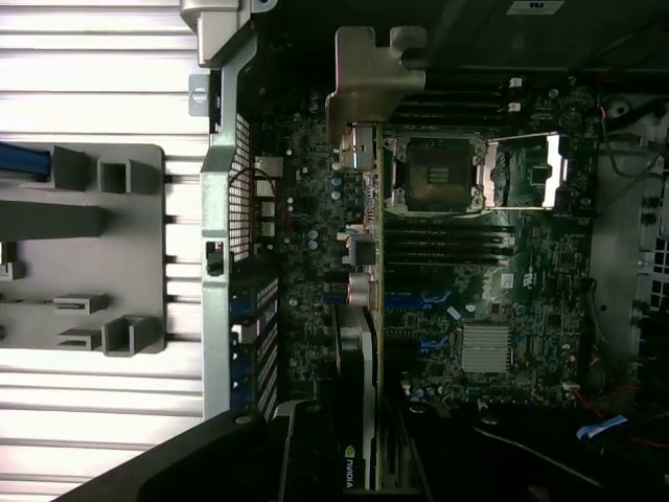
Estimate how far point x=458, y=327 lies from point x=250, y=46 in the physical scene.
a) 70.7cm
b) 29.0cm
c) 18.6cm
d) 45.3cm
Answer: b)
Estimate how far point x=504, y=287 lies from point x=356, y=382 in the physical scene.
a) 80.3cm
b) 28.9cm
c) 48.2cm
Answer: b)
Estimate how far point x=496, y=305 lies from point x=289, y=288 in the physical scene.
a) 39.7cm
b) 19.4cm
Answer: b)
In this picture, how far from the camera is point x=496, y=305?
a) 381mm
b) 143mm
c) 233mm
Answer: a)
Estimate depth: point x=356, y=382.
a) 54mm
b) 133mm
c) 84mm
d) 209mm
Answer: b)
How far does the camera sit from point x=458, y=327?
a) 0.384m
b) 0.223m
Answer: a)
